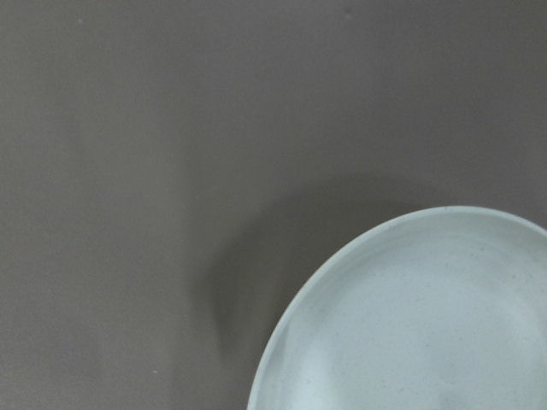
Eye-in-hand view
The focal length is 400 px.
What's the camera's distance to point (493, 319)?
around 20.8cm
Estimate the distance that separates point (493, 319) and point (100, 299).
around 19.4cm
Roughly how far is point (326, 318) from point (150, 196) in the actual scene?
around 9.9cm
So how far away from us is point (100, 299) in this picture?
around 17.0cm
